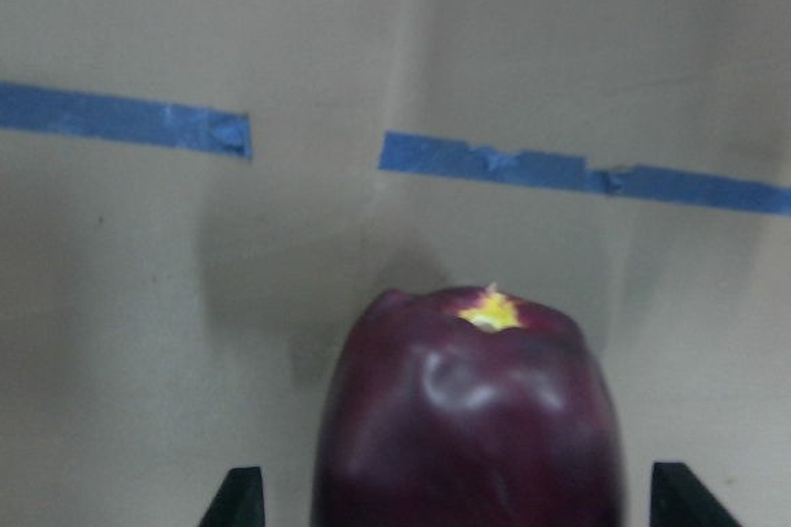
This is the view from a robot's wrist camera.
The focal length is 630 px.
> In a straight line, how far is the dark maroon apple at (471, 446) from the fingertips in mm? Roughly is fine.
9 mm
